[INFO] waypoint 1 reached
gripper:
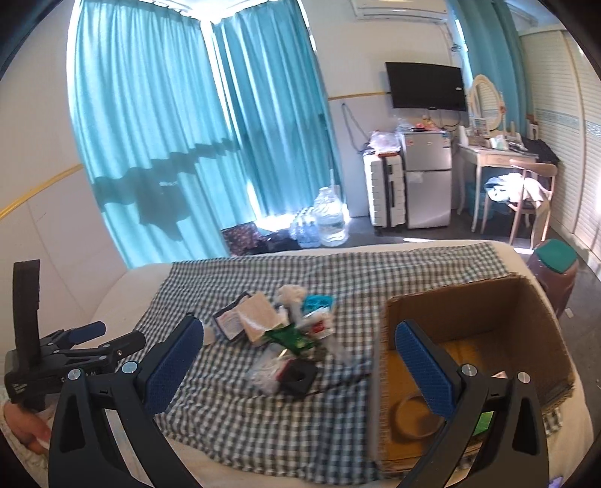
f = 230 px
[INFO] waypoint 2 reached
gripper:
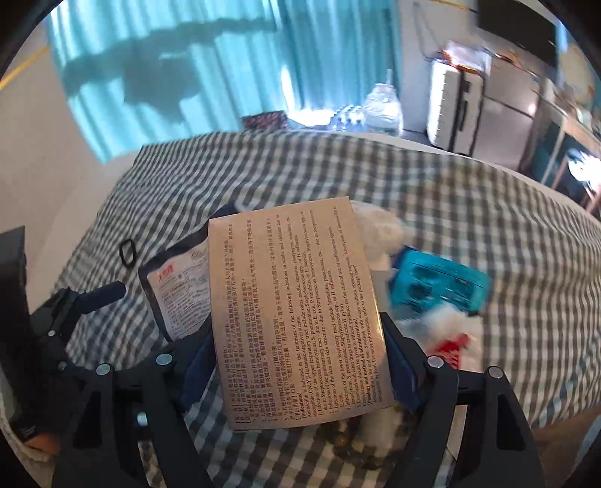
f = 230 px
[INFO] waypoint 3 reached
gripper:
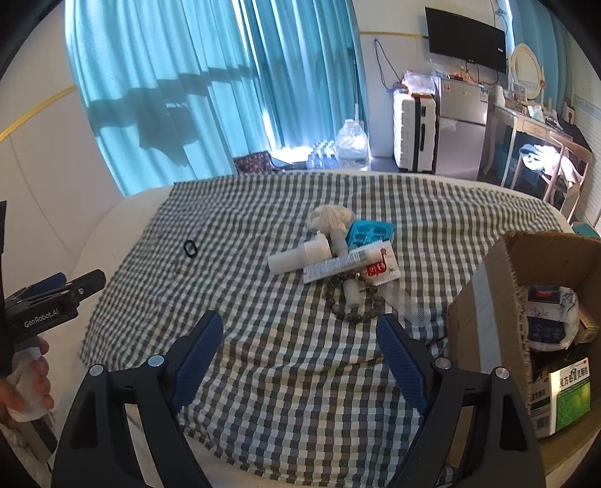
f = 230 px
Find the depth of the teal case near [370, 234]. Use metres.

approximately 0.35 meters

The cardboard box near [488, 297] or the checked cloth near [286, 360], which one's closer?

the cardboard box

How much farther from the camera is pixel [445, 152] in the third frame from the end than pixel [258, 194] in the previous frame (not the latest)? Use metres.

1.14 meters

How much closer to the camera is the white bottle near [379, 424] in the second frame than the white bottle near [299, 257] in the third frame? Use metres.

0.23 meters

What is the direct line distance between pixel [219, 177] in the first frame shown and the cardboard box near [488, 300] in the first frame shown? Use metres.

approximately 1.99 meters

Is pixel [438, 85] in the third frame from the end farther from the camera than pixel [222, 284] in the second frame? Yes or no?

yes

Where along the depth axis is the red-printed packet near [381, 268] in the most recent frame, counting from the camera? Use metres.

approximately 0.31 meters

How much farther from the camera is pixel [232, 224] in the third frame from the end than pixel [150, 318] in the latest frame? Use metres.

1.71 meters

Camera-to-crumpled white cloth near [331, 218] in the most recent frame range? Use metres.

approximately 0.36 meters

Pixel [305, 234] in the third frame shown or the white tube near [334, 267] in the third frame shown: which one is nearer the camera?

the white tube near [334, 267] in the third frame shown

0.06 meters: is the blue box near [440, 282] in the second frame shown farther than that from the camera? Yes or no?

yes

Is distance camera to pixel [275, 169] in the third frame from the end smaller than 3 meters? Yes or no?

yes

